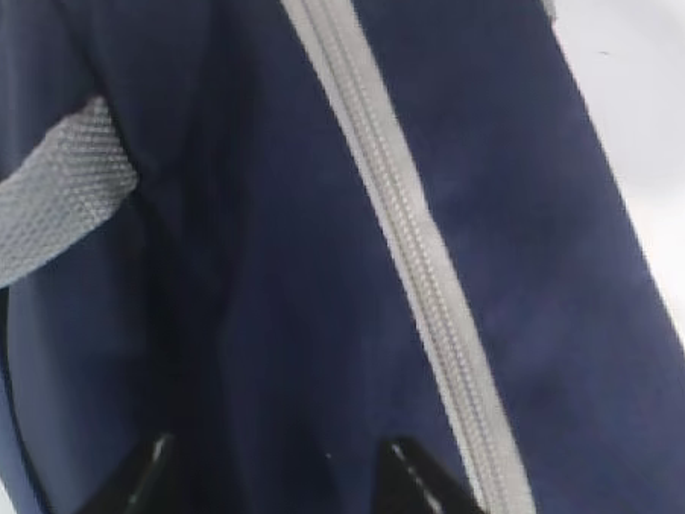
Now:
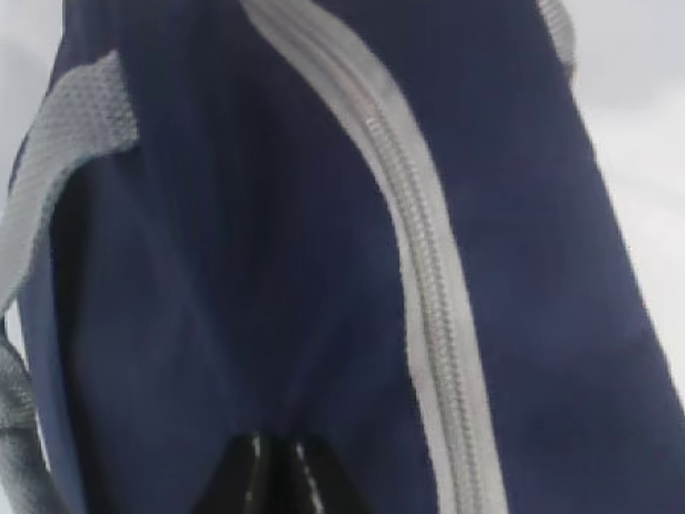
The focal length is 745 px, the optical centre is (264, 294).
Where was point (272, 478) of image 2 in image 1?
on the gripper
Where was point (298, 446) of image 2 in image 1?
on the gripper
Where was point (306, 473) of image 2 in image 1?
on the gripper
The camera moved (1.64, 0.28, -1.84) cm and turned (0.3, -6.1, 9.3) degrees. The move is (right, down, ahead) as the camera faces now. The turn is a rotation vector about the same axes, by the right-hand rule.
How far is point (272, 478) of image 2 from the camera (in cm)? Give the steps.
In image 1: it moves with the camera, so can't triangulate
Depth by eye ≈ 10.3 cm
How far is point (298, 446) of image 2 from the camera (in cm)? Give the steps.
In image 1: it moves with the camera, so can't triangulate
Depth by eye ≈ 11.0 cm
